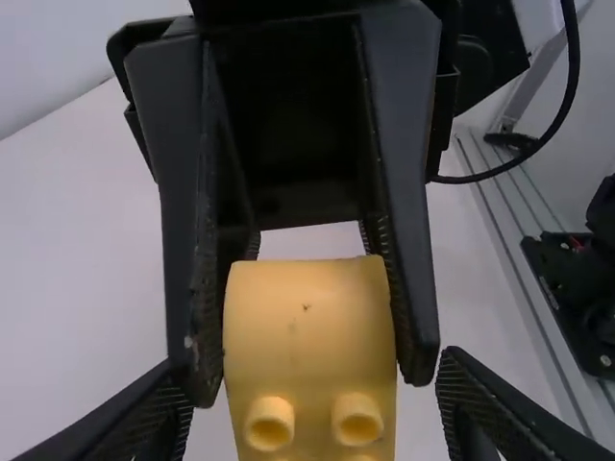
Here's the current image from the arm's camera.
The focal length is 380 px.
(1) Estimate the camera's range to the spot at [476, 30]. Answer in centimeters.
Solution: 18.1 cm
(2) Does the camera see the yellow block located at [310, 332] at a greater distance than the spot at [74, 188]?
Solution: no
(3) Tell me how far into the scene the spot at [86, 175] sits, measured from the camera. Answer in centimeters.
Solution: 44.8 cm
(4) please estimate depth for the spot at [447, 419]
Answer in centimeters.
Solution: 8.9 cm
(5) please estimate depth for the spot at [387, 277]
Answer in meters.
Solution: 0.073 m
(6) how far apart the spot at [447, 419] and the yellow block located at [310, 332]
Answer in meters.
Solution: 0.045 m
